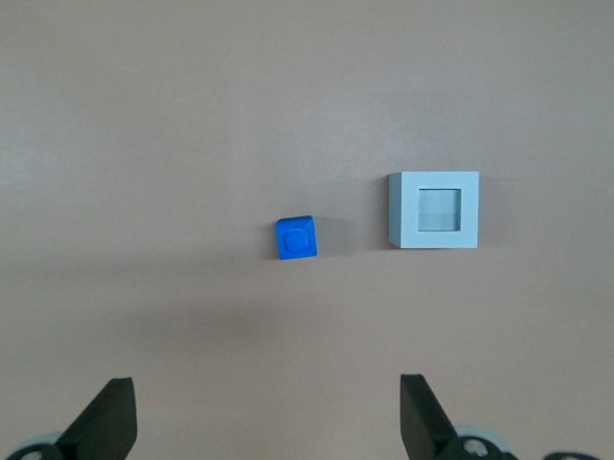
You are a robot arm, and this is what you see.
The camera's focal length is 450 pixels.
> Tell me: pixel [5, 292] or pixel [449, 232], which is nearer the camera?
pixel [449, 232]
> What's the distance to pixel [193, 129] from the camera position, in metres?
0.594 m
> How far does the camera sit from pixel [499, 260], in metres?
0.610 m
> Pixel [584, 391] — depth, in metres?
0.627 m
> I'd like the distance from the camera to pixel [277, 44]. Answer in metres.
0.582 m
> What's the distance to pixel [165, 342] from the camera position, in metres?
0.621 m
